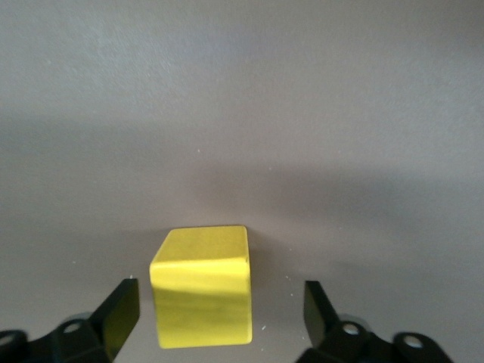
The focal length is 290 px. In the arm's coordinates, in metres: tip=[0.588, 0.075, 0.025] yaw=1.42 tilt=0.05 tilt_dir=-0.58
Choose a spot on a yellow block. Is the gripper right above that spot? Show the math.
Yellow block: pixel (202, 295)
Where the gripper would land: (224, 289)
Offset right in the picture: about -0.009 m
Offset up in the picture: about 0.006 m (as if seen from straight overhead; perspective puts the point's pixel below the landing spot)
Picture right, in the arm's axes = (cos(yaw), sin(yaw)) = (cos(1.42), sin(1.42)) = (0.150, 0.989)
Picture up, in the arm's axes = (-sin(yaw), cos(yaw)) = (-0.989, 0.150)
Move = offset right * picture right + offset up * picture up = -0.009 * (0.150, 0.989) + 0.006 * (-0.989, 0.150) = (-0.007, -0.008) m
New position = tip + move = (0.588, 0.075) + (-0.007, -0.008) = (0.581, 0.067) m
Length of the move = sqrt((-0.007)^2 + (-0.008)^2) = 0.011 m
Lined up (within 0.02 m)? 0.011 < 0.02, so yes
